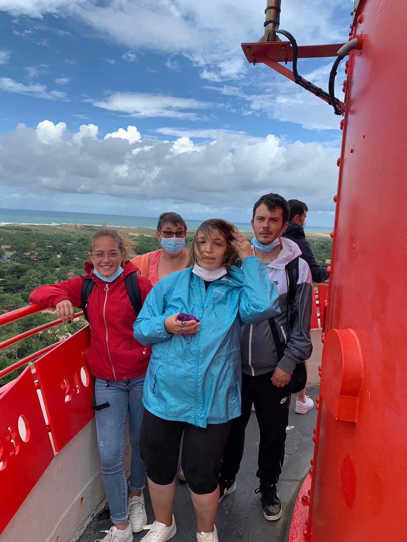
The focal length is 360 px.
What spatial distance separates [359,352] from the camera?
1.35 meters

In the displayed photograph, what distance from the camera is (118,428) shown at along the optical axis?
2.69m

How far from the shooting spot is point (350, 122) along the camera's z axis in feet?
5.63

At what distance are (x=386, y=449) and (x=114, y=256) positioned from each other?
2086 millimetres

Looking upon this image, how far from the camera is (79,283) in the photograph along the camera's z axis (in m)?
2.77

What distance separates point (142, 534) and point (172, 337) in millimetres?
1661

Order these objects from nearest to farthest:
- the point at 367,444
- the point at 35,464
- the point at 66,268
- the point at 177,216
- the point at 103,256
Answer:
the point at 367,444, the point at 35,464, the point at 103,256, the point at 177,216, the point at 66,268

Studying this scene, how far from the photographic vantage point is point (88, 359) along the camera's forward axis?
278 centimetres

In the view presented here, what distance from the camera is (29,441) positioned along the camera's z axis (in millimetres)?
2139

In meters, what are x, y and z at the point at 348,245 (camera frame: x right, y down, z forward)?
(0.65, -0.12, 1.62)

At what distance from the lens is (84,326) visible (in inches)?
124

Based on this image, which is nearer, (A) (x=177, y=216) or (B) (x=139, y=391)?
(B) (x=139, y=391)

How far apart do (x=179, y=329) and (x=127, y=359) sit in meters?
0.70

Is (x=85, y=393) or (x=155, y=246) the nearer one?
(x=85, y=393)

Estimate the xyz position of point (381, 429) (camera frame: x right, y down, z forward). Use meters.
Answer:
(0.59, 0.52, 1.20)

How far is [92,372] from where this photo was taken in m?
2.78

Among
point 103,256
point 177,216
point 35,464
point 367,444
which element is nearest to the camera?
point 367,444

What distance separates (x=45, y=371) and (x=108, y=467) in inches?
34.7

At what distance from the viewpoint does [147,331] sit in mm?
2250

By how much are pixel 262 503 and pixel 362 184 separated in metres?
2.68

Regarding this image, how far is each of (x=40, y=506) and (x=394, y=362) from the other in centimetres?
233

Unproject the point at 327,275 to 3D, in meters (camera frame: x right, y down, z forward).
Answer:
(1.53, 0.06, 4.46)
